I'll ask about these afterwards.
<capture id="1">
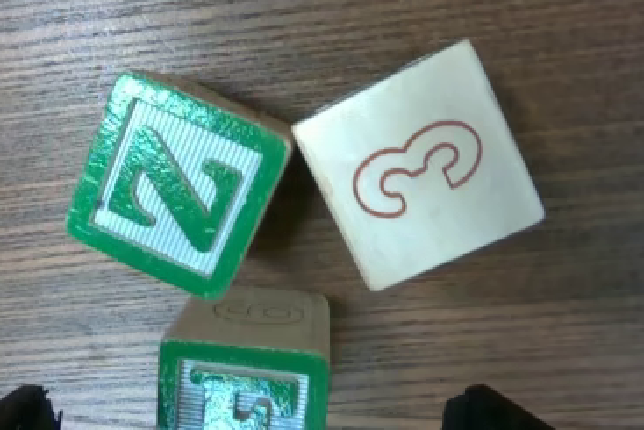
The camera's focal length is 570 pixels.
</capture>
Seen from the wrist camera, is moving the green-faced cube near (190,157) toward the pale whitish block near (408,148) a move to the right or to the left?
Right

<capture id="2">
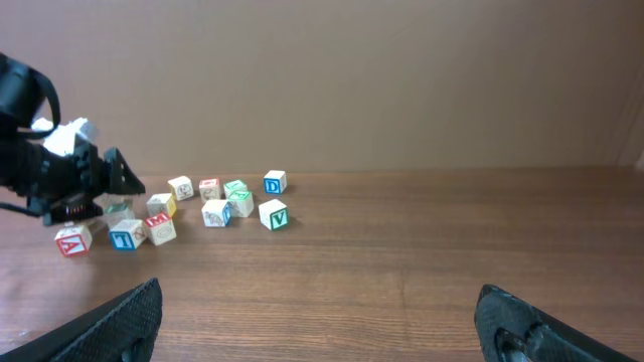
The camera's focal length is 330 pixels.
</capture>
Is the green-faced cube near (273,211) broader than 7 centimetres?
Nope

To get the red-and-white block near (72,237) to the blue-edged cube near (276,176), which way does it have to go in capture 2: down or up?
Up

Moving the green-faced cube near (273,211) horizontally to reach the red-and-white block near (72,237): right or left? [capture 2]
Left

